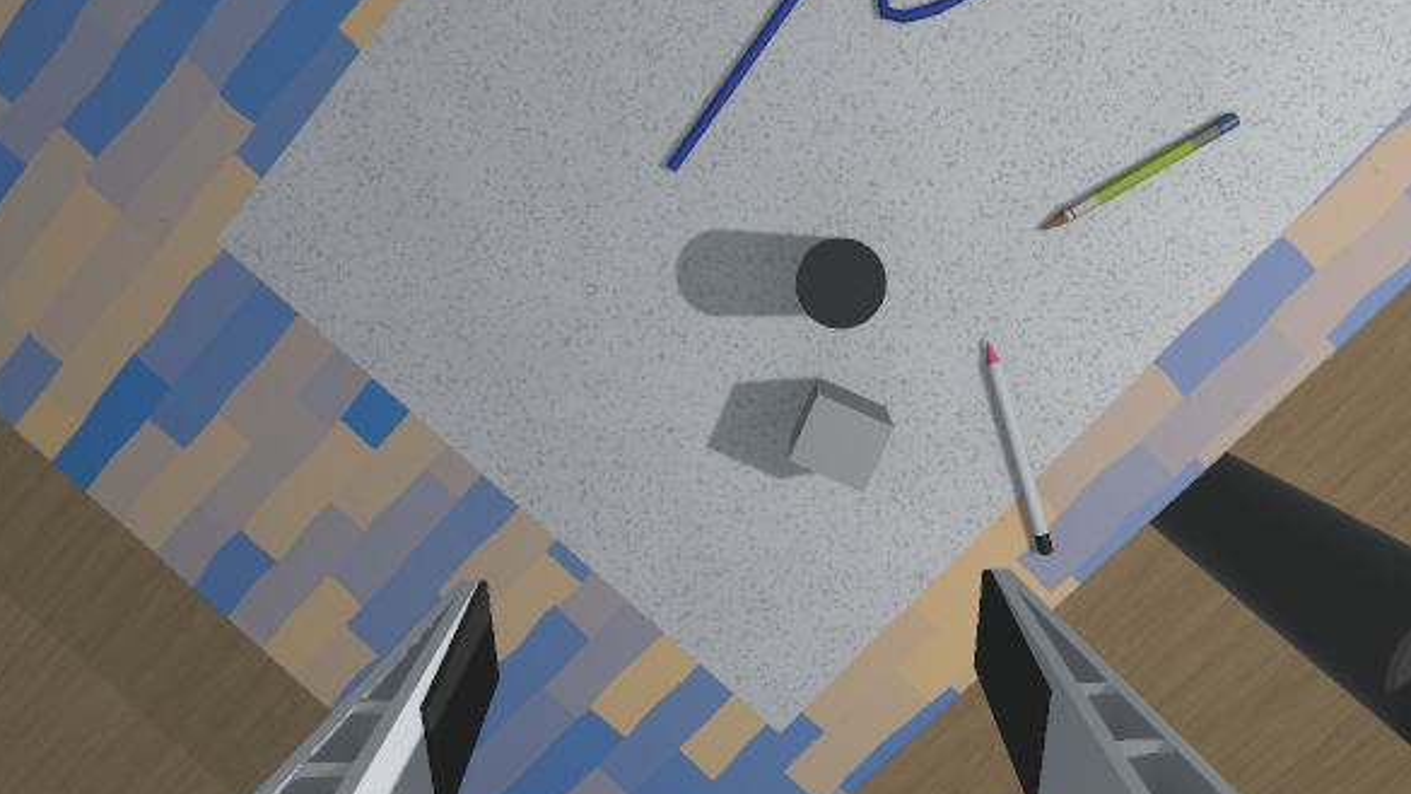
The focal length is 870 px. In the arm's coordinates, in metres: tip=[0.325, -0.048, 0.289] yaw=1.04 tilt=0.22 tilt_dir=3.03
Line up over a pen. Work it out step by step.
Pen: pixel (1019, 452)
Where the gripper would land: (791, 340)
Error right in the picture: about 0.115 m
Error up in the picture: about -0.055 m
Picture right, in the arm's axes = (cos(yaw), sin(yaw)) = (cos(1.04), sin(1.04)) = (0.506, 0.862)
Picture up, in the arm's axes = (-sin(yaw), cos(yaw)) = (-0.862, 0.506)
Move = error right * picture right + error up * picture up = 0.115 * (0.506, 0.862) + (-0.055) * (-0.862, 0.506) = (0.106, 0.071) m
Goal = tip + move = (0.325, -0.048) + (0.106, 0.071) = (0.431, 0.023) m
Distance to move = sqrt(0.106^2 + 0.071^2) = 0.128 m
Lined up before the move (within 0.02 m)? 0.128 >= 0.02, so no
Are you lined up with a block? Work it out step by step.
Block: pixel (840, 435)
Where the gripper would land: (791, 340)
Error right in the picture: about 0.023 m
Error up in the picture: about -0.037 m
Picture right, in the arm's axes = (cos(yaw), sin(yaw)) = (cos(1.04), sin(1.04)) = (0.506, 0.862)
Picture up, in the arm's axes = (-sin(yaw), cos(yaw)) = (-0.862, 0.506)
Move = error right * picture right + error up * picture up = 0.023 * (0.506, 0.862) + (-0.037) * (-0.862, 0.506) = (0.044, 0.001) m
Goal = tip + move = (0.325, -0.048) + (0.044, 0.001) = (0.369, -0.047) m
Distance to move = sqrt(0.044^2 + 0.001^2) = 0.044 m
Lined up (within 0.02 m)? 0.044 >= 0.02, so no
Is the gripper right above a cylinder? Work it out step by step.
Cylinder: pixel (840, 283)
Where the gripper would land: (791, 340)
Error right in the picture: about 0.022 m
Error up in the picture: about 0.033 m
Picture right, in the arm's axes = (cos(yaw), sin(yaw)) = (cos(1.04), sin(1.04)) = (0.506, 0.862)
Picture up, in the arm's axes = (-sin(yaw), cos(yaw)) = (-0.862, 0.506)
Move = error right * picture right + error up * picture up = 0.022 * (0.506, 0.862) + 0.033 * (-0.862, 0.506) = (-0.017, 0.036) m
Goal = tip + move = (0.325, -0.048) + (-0.017, 0.036) = (0.308, -0.012) m
Distance to move = sqrt((-0.017)^2 + 0.036^2) = 0.040 m
Lined up (within 0.02 m)? 0.040 >= 0.02, so no
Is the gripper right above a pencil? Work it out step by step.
Pencil: pixel (1146, 170)
Where the gripper would land: (791, 340)
Error right in the picture: about 0.171 m
Error up in the picture: about 0.083 m
Picture right, in the arm's axes = (cos(yaw), sin(yaw)) = (cos(1.04), sin(1.04)) = (0.506, 0.862)
Picture up, in the arm's axes = (-sin(yaw), cos(yaw)) = (-0.862, 0.506)
Move = error right * picture right + error up * picture up = 0.171 * (0.506, 0.862) + 0.083 * (-0.862, 0.506) = (0.015, 0.189) m
Goal = tip + move = (0.325, -0.048) + (0.015, 0.189) = (0.340, 0.141) m
Distance to move = sqrt(0.015^2 + 0.189^2) = 0.190 m
Lined up (within 0.02 m)? 0.190 >= 0.02, so no
